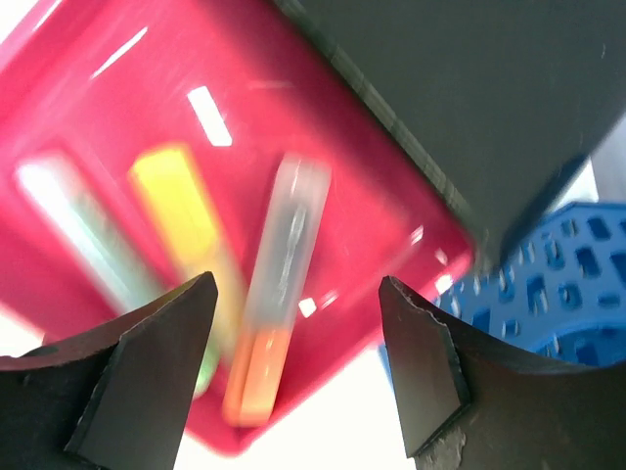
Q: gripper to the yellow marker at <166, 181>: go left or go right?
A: Left.
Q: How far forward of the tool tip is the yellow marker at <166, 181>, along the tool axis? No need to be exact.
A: Approx. 3 cm.
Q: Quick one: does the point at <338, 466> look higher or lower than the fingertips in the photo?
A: Lower.
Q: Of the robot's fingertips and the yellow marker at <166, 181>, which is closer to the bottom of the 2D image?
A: The robot's fingertips.
